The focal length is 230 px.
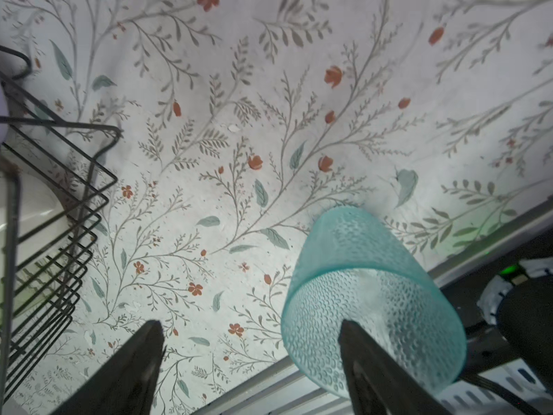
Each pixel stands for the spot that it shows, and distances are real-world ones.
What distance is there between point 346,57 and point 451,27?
58 mm

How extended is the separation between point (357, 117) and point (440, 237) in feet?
0.347

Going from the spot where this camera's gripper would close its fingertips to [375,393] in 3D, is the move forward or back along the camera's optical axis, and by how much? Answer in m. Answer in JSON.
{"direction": "back", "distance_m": 0.019}

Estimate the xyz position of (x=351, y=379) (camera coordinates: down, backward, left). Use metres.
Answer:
(0.059, -0.091, -0.027)

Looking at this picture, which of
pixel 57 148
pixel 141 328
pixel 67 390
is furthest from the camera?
pixel 67 390

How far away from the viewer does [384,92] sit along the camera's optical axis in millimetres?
162

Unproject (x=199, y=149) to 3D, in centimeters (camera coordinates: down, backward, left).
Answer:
(-4.8, -19.8, 6.9)

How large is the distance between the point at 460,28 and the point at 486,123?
2.22 inches

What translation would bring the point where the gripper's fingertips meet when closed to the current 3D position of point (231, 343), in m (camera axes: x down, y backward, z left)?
(0.101, -0.177, 0.043)

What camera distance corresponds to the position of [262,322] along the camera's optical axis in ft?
0.825

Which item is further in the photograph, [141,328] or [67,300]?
[67,300]

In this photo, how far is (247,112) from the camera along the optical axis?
18.1 centimetres

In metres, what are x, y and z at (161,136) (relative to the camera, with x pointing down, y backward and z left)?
(-0.061, -0.200, 0.106)

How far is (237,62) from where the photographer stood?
17.0 cm

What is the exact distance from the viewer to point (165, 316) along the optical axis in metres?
0.279

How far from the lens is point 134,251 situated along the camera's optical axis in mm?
253

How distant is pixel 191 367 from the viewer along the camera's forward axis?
0.990ft

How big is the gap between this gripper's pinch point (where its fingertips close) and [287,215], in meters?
0.119

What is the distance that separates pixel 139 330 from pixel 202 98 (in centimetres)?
16.3

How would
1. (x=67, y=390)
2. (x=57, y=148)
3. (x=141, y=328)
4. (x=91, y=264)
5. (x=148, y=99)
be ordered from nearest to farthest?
(x=141, y=328)
(x=148, y=99)
(x=57, y=148)
(x=91, y=264)
(x=67, y=390)

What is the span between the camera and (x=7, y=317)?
13.4cm

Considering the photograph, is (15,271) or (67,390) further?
(67,390)

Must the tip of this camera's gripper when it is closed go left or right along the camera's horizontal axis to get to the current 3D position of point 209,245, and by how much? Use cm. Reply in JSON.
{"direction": "left", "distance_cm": 5.7}

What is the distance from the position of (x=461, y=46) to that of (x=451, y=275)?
148 mm

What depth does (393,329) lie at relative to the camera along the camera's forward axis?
0.465ft

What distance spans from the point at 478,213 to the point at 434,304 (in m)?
0.101

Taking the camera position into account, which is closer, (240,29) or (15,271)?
(15,271)
